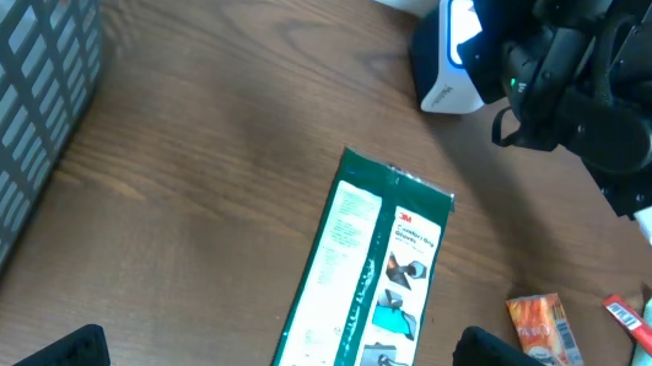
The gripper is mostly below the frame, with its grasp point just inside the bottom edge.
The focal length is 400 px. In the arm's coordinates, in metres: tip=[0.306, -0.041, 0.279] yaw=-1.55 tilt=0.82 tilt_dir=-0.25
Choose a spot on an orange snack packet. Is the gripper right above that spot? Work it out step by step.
Orange snack packet: pixel (537, 311)
Going straight down, the gripper lands at: (189, 343)
Offset right in the picture ≈ 0.352 m
Offset up in the picture ≈ 0.033 m
Picture right, in the arm's axes = (cos(yaw), sin(yaw)) = (cos(-1.55), sin(-1.55)) = (0.021, -1.000)
Picture up, in the arm's axes = (-sin(yaw), cos(yaw)) = (1.000, 0.021)
Move = offset right · picture right + offset up · picture up = 0.352 · (0.021, -1.000) + 0.033 · (1.000, 0.021) = (0.040, -0.351) m
New position = tip + move = (0.306, -0.041) + (0.040, -0.351) = (0.346, -0.392) m
Distance to move = √(0.040² + (-0.351)²) = 0.353 m
Lined up (within 0.02 m)? 0.353 ≥ 0.02, so no
